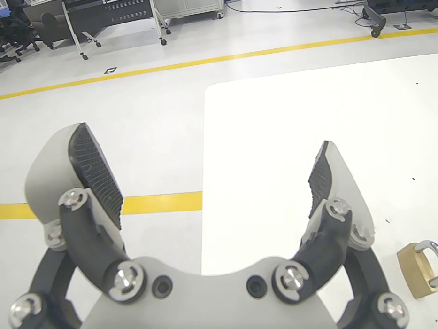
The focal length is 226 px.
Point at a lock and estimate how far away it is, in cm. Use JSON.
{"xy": [421, 269], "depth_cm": 20.3}
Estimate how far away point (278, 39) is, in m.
2.221
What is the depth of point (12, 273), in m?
1.009
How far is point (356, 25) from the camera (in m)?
2.145
